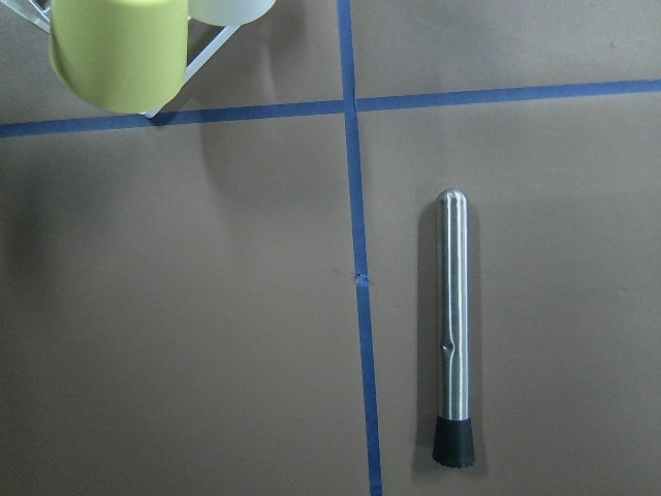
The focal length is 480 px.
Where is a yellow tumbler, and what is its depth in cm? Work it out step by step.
Position in the image: (118, 51)
Edges: (51, 56), (186, 56)
Span in pixels = 186 - 51 = 135 px
Physical span ≈ 7.0 cm
Distance = focal length * physical span / span in pixels = 480 * 7.0 / 135 = 24.9 cm
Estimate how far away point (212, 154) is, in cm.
36.9
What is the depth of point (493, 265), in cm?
37.7
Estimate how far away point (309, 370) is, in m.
0.380
